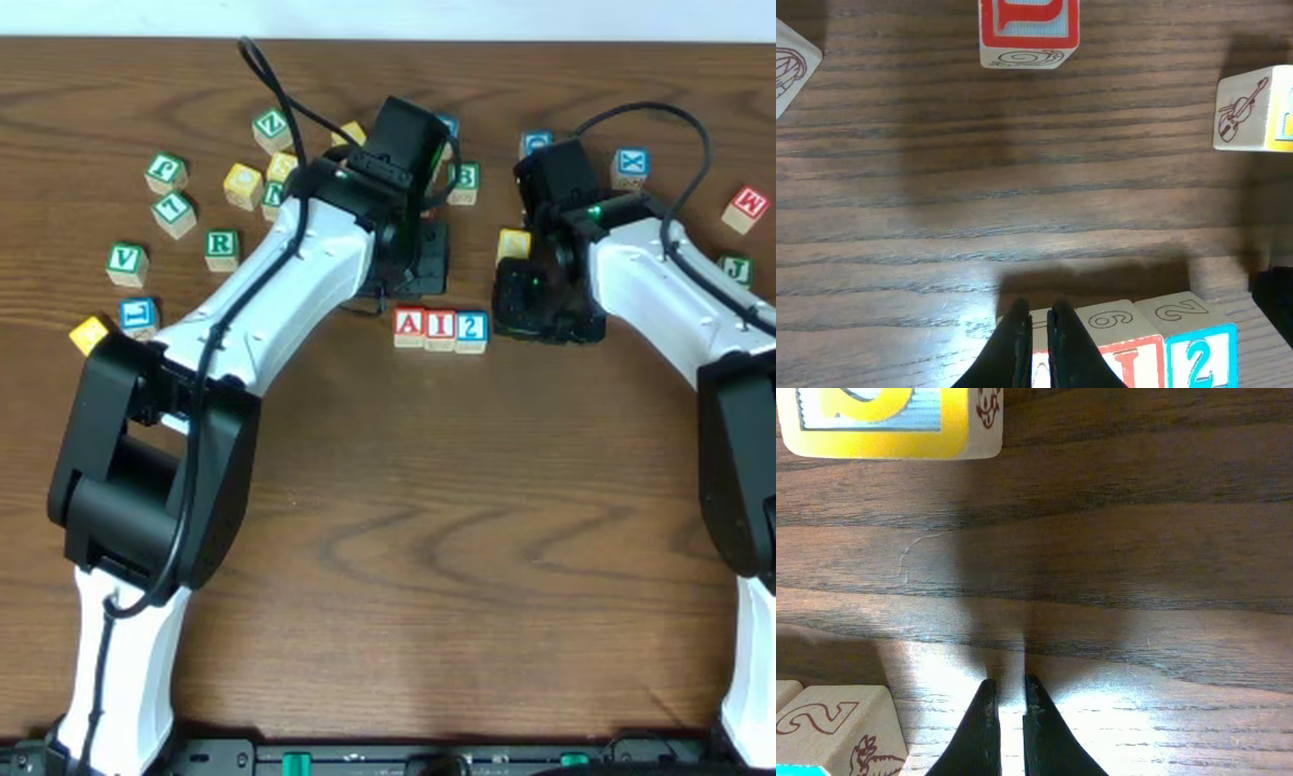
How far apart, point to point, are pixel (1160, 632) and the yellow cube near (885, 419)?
3 inches or so.
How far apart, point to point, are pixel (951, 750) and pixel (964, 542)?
2 inches or so.
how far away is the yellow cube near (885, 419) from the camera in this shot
Maybe 2 inches.
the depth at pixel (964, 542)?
The camera is 3 inches from pixel (964, 542).
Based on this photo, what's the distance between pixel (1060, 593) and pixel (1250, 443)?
They're about 2 inches apart.
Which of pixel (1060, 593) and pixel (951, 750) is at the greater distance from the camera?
Pixel (1060, 593) is farther.
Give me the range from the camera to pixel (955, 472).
I'd say 3 inches.
